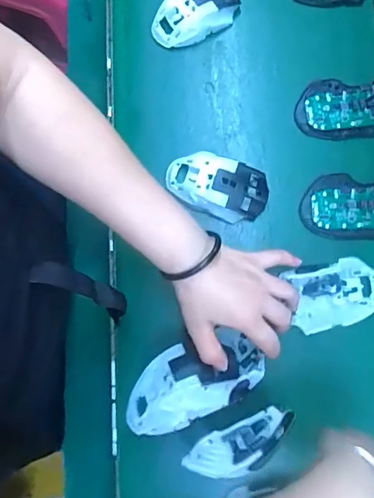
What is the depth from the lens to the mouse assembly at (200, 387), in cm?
45.2
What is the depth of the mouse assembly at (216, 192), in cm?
52.4
